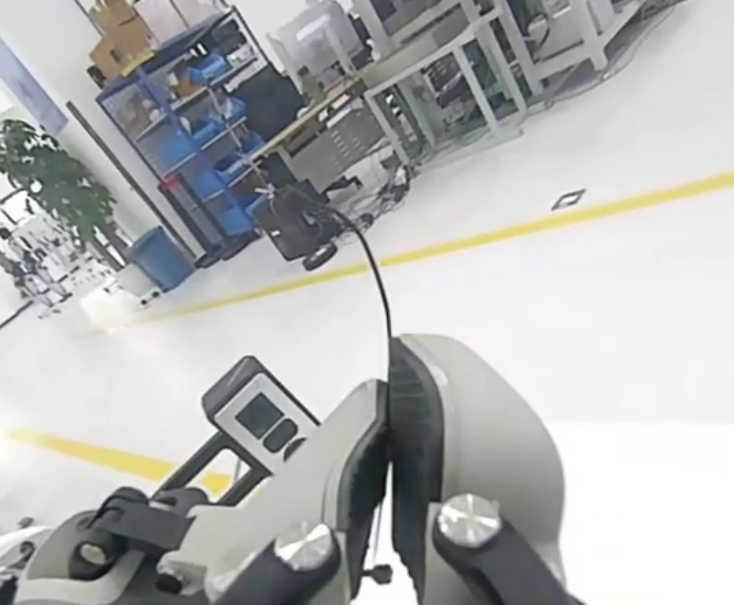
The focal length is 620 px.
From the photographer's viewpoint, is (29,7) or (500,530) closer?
(500,530)

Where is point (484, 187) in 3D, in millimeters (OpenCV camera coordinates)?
(621, -569, 3258)

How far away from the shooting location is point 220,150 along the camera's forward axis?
196.38 inches

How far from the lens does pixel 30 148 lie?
17.191 feet

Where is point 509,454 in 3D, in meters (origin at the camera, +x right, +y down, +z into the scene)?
(0.023, 0.025, 0.093)

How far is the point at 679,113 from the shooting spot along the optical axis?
2.653m

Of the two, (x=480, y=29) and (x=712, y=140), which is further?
(x=480, y=29)

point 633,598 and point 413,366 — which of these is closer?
point 413,366

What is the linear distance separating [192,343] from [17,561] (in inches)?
148.93

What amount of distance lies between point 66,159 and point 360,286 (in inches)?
132.05

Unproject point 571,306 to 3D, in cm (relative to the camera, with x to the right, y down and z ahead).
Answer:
(65.6, 2.9, 194.3)

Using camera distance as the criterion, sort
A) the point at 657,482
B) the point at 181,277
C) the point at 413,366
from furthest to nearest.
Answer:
the point at 181,277, the point at 657,482, the point at 413,366

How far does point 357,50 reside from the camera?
14.224ft

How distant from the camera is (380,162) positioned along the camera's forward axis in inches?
171.46

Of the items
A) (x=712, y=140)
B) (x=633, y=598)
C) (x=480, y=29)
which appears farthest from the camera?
(x=480, y=29)

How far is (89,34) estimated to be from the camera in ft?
16.266

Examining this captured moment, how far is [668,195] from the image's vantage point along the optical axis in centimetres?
215.8

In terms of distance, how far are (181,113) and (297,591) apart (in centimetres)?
524.3

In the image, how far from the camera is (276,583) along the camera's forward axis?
7.5cm

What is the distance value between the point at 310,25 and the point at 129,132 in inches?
67.43

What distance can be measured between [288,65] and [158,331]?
210.8 cm

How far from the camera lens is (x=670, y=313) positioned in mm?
1656

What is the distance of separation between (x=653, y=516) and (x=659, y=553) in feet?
0.101
